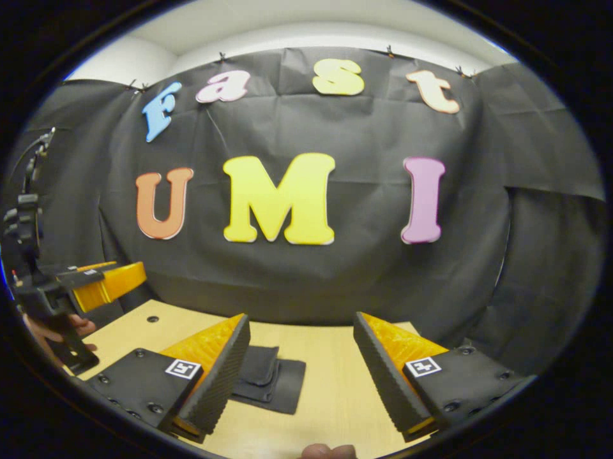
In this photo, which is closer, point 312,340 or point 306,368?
point 306,368

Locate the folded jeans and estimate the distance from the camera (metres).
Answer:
[269,377], 0.390 metres

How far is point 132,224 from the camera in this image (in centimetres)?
65.3

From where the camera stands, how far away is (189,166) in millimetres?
617

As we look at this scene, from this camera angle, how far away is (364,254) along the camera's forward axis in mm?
605

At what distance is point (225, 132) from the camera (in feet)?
1.966

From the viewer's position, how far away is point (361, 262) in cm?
61.0

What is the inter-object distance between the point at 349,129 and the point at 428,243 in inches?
19.86

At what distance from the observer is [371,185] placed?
0.589 meters

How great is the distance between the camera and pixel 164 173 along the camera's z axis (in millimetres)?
624

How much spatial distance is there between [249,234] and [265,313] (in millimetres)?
333

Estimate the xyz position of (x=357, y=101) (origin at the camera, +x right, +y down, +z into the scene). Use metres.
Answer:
(0.188, -0.524, 0.588)

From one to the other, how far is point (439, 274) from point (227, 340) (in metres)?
0.773

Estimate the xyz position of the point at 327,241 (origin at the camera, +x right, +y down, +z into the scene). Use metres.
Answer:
(0.062, 0.042, 0.609)

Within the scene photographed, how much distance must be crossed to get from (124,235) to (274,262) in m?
0.733

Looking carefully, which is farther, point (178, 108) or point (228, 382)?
point (178, 108)

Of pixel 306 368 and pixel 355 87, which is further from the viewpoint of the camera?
pixel 355 87

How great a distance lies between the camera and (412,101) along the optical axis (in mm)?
577
